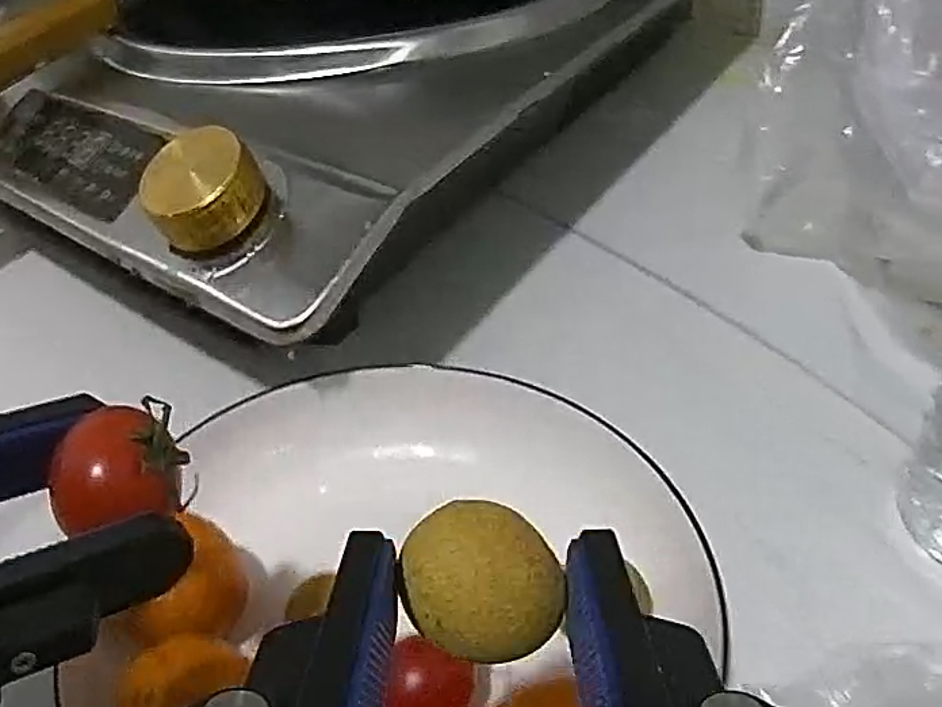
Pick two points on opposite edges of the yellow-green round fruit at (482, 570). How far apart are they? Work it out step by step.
Actual size ≈ 2.4 cm
Endpoints: (482, 500), (482, 662)
Size in the image = 662 − 500 = 162 px
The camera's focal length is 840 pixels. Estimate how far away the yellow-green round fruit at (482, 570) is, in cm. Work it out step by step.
Distance from the camera = focal length × actual size / size in the image = 840 × 2.4 / 162 = 12.4 cm
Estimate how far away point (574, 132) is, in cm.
43.5
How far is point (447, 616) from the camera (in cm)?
11.5
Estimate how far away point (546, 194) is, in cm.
39.1
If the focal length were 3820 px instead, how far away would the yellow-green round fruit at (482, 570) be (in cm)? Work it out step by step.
Distance from the camera = focal length × actual size / size in the image = 3820 × 2.4 / 162 = 56.6 cm
